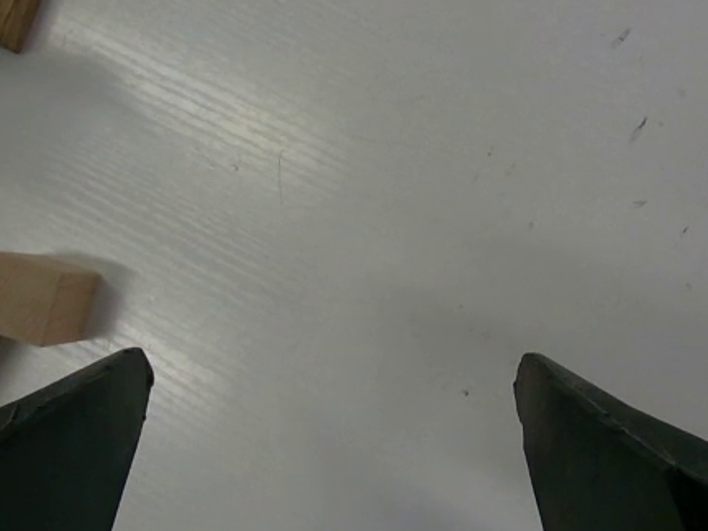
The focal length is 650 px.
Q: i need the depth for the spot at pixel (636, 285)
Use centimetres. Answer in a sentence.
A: From where the picture was taken, the spot at pixel (636, 285) is about 25 cm away.
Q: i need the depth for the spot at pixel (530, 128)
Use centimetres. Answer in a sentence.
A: From where the picture was taken, the spot at pixel (530, 128) is about 25 cm away.
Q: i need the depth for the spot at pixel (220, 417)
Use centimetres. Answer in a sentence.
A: From where the picture was taken, the spot at pixel (220, 417) is about 26 cm away.
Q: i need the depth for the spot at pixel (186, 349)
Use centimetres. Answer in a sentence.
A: From where the picture was taken, the spot at pixel (186, 349) is about 26 cm away.
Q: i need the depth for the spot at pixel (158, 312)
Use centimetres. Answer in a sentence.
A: From where the picture was taken, the spot at pixel (158, 312) is about 26 cm away.
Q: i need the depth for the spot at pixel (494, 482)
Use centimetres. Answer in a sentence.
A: From where the picture was taken, the spot at pixel (494, 482) is about 25 cm away.
